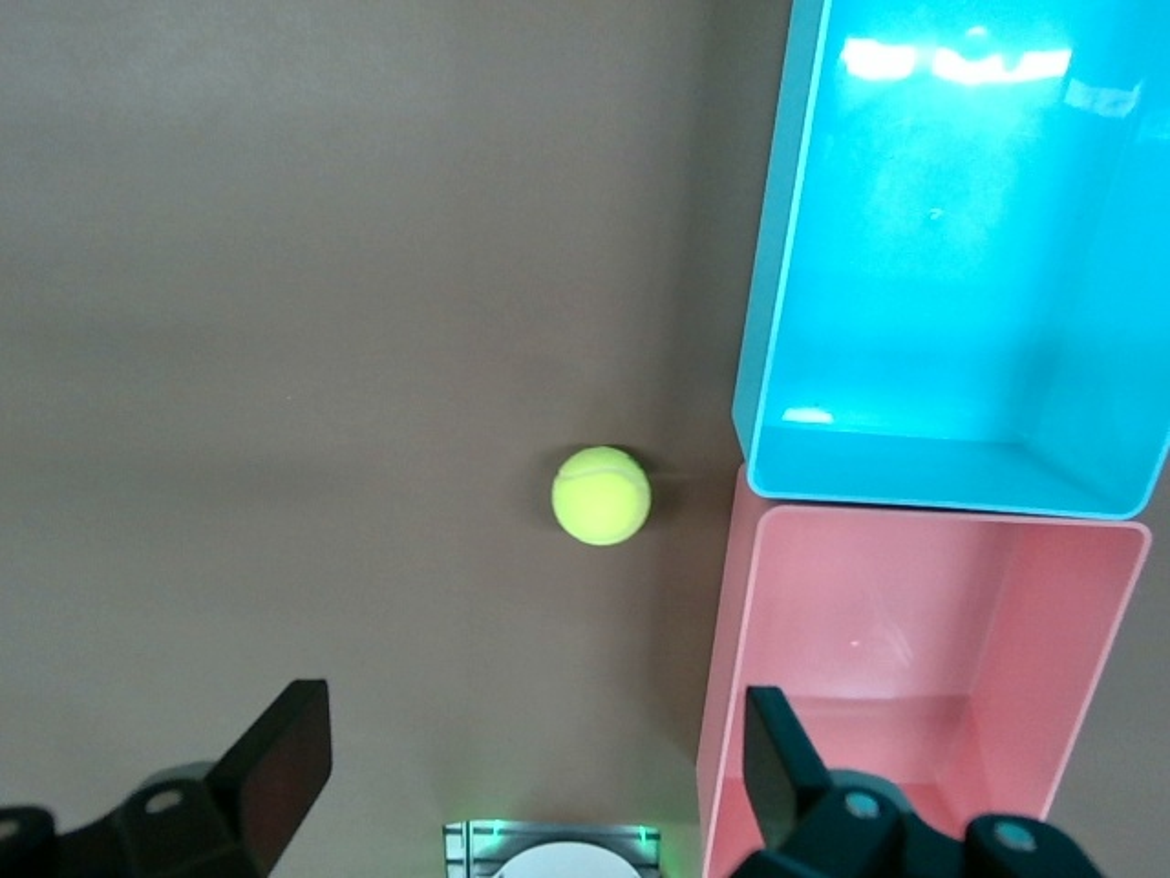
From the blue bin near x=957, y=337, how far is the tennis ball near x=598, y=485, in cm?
My estimate is 26.5 cm.
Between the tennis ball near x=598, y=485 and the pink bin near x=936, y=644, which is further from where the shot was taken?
The pink bin, by depth.
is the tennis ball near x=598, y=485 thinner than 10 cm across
Yes.
